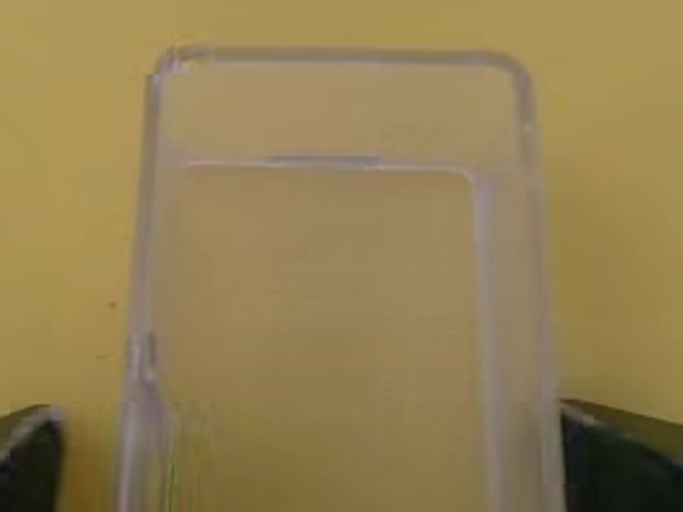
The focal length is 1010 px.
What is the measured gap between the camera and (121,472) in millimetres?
100

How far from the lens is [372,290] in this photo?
0.370 ft

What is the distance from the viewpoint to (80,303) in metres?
0.105

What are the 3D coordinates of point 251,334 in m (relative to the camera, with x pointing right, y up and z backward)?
(-0.010, -0.009, -0.110)

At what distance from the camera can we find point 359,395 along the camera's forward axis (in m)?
0.108

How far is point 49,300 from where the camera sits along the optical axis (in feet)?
0.342

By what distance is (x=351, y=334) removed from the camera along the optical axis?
0.110m

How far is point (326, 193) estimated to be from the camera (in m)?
0.118

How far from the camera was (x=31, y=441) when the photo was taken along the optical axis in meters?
0.087

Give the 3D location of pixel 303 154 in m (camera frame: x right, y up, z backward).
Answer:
(-0.005, 0.012, -0.119)
